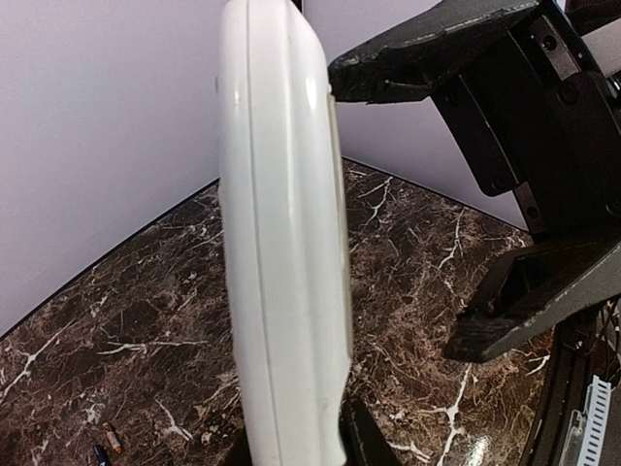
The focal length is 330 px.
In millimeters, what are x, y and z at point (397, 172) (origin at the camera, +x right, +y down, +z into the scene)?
(232, -152, 785)

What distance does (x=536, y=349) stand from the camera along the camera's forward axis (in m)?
0.381

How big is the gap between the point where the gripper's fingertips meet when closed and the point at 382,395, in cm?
31.6

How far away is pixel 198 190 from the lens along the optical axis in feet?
2.309

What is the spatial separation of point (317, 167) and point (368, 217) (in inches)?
22.22

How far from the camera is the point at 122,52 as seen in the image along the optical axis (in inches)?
17.47

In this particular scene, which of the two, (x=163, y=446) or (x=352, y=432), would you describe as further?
(x=163, y=446)

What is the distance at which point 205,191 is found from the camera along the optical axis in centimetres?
68.3

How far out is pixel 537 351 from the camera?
0.378 metres

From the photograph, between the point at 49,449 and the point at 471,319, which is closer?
the point at 471,319

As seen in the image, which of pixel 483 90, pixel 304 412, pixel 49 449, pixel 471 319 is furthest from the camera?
pixel 49 449

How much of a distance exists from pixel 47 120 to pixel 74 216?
0.571ft

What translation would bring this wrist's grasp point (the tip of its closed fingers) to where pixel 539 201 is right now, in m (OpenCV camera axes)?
(0.097, -0.068, 0.022)

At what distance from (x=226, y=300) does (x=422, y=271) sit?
12.07 inches

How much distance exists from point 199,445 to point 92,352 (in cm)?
21.4

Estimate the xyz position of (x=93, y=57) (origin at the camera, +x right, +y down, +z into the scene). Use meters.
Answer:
(-0.334, -0.282, 0.408)

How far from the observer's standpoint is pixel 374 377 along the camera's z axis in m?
0.380

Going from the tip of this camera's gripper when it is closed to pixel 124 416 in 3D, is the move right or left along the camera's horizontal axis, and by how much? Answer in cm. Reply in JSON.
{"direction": "left", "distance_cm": 22.4}

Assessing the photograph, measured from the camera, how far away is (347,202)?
0.643 m

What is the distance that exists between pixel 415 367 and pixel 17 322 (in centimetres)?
65.6

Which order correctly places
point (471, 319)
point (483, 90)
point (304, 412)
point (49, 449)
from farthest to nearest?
point (49, 449), point (483, 90), point (471, 319), point (304, 412)

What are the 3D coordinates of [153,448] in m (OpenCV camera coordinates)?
(-0.173, 0.249, 0.306)

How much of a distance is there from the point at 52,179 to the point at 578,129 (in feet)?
2.015

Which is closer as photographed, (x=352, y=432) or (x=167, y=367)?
(x=352, y=432)

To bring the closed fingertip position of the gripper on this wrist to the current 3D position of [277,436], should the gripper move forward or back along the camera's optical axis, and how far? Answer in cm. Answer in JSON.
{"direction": "back", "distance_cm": 4.1}

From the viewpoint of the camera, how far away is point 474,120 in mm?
120

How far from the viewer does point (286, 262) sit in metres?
0.052
